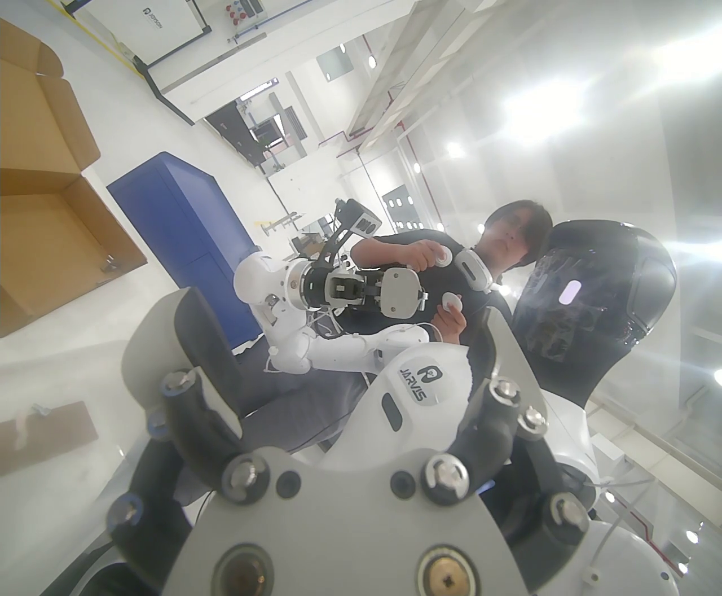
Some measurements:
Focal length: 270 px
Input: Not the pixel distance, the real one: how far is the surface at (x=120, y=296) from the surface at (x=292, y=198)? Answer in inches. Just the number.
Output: 248.3
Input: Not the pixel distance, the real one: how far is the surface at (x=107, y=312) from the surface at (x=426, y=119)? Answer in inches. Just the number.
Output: 265.0
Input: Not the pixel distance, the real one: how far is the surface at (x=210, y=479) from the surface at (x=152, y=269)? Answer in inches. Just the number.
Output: 32.8
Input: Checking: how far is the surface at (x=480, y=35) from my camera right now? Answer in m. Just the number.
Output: 3.775
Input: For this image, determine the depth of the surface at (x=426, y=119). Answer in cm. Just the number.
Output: 563.0
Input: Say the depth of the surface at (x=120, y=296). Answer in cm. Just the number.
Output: 56.4
